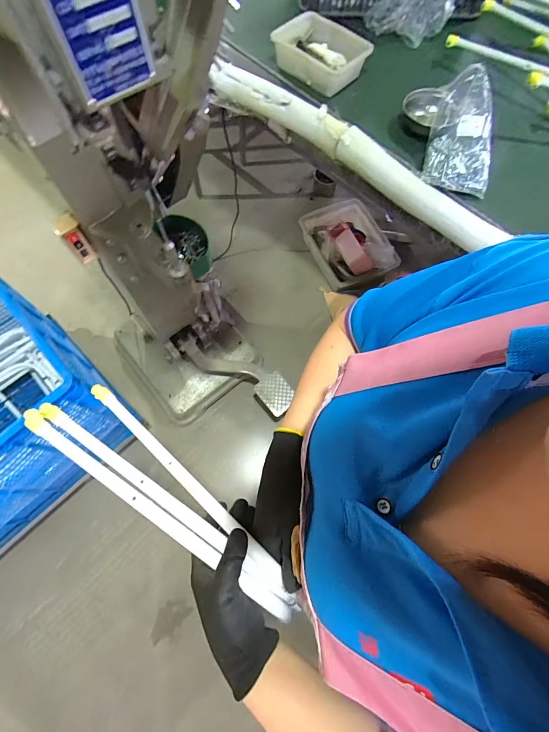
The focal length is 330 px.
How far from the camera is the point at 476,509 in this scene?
0.595ft

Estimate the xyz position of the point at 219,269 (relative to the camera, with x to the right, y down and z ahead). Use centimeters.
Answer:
(-30.9, -54.8, 187.5)

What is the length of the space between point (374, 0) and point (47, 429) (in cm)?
164.1

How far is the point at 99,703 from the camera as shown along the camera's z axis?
1.14m

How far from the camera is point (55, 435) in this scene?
46.0 cm

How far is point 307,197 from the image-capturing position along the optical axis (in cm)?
212.3

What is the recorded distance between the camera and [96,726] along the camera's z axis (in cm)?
113.7

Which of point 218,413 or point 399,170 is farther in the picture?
point 218,413

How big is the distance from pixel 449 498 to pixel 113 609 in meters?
1.50

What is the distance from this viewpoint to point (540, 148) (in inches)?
37.00

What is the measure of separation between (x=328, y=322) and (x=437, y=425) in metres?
1.52

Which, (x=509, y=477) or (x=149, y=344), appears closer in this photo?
(x=509, y=477)

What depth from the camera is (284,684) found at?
311 millimetres

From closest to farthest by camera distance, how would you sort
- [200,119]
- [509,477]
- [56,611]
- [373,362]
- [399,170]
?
[509,477] < [373,362] < [200,119] < [399,170] < [56,611]

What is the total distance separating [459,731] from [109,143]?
521 millimetres

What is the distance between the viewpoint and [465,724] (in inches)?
6.54

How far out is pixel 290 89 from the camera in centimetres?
96.6

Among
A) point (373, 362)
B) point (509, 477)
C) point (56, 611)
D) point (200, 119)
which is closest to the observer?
point (509, 477)

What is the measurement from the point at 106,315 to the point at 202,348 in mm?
533

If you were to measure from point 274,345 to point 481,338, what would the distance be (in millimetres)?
1518

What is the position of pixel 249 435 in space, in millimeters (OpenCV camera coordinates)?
(-117, 324, 1536)

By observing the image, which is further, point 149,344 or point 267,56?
point 149,344

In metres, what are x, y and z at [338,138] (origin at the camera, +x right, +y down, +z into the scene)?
(0.176, -0.621, 0.908)
